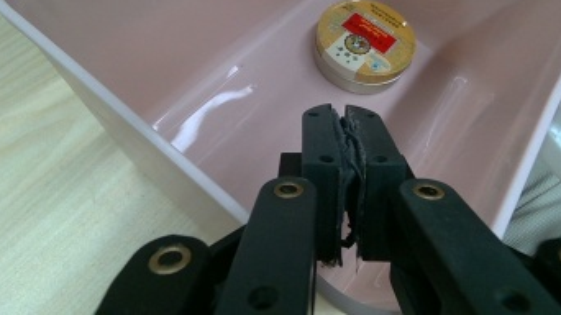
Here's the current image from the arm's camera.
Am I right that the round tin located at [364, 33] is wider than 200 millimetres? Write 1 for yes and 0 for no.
0
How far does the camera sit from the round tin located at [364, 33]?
24.1 centimetres
